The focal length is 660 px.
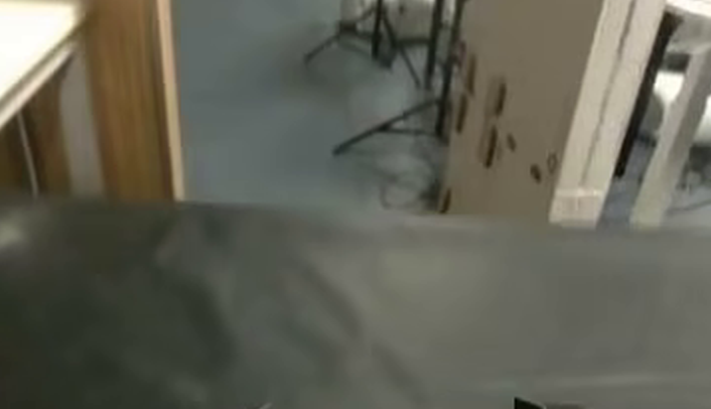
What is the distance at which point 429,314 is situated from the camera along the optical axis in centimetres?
36.6

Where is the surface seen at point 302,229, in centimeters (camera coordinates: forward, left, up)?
(42.9, 3.4, -1.7)

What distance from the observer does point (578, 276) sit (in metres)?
0.411

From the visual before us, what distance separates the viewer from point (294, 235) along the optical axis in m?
0.421

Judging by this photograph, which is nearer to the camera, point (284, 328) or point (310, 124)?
point (284, 328)

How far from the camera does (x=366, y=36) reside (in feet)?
11.884

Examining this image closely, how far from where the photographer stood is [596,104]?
1.173 m

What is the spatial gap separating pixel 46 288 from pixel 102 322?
44 millimetres

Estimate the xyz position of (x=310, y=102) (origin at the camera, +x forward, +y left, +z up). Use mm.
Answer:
(2815, 187, 427)

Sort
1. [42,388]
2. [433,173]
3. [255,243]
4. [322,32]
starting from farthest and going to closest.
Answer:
[322,32]
[433,173]
[255,243]
[42,388]

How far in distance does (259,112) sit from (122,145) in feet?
5.563

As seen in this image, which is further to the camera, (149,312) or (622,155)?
(622,155)

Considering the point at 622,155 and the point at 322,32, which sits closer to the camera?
the point at 622,155

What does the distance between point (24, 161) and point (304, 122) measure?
160.8 centimetres

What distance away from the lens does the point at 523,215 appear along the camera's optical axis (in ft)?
4.632

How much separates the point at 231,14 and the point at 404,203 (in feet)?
7.245

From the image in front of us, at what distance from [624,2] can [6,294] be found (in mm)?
1042

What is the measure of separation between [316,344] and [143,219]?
0.511ft

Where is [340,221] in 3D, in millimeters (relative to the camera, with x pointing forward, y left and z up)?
(441, 10, -12)

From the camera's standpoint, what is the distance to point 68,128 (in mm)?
979

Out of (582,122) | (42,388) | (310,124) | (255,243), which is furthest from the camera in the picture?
(310,124)

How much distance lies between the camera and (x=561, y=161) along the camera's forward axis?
1.240m

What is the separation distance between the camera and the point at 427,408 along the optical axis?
0.305 meters
